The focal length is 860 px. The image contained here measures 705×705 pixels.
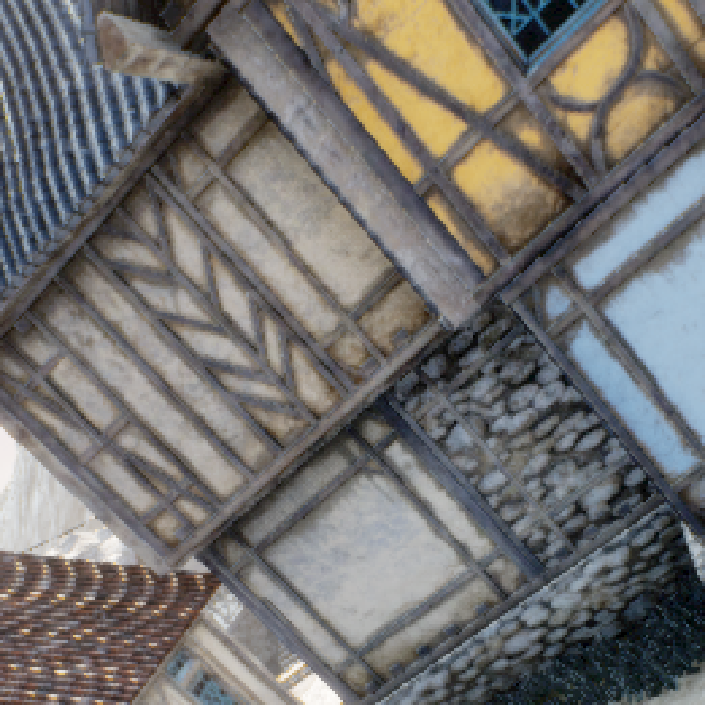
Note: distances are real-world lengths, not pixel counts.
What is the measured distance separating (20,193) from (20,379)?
1839 millimetres

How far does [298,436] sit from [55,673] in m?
5.89

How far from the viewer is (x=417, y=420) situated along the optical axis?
9.44 metres

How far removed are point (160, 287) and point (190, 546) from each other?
2.79 m

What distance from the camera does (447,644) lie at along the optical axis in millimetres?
9923

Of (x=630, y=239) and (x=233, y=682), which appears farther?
(x=233, y=682)

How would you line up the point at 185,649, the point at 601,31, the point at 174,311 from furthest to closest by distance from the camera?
the point at 185,649 → the point at 174,311 → the point at 601,31

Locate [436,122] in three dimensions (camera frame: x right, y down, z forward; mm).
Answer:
(700, -1724, 7409)

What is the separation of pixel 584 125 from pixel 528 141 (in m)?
0.45

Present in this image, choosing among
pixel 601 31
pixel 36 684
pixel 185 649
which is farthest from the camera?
pixel 185 649

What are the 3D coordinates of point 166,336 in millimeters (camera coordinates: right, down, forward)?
(-1835, -70, 9207)

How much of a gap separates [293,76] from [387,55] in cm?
76

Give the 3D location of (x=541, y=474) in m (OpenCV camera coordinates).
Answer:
(2.08, 1.35, 9.30)

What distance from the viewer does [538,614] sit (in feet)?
30.9

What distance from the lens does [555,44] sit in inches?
280

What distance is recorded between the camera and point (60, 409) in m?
9.66

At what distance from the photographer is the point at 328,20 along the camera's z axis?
292 inches

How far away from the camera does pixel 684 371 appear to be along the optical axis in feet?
23.8

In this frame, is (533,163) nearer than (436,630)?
Yes

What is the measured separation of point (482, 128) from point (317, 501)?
4.52m

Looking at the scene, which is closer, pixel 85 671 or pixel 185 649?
pixel 85 671

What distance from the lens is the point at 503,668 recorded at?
9655 mm

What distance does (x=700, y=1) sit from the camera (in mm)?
6789
